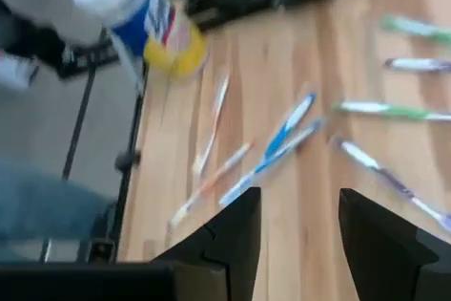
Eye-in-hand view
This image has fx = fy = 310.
Operator: How far would my fingertips travel in a straight line to get to the toothbrush at (449, 222), in mm?
Robot: Around 305 mm, I'd say.
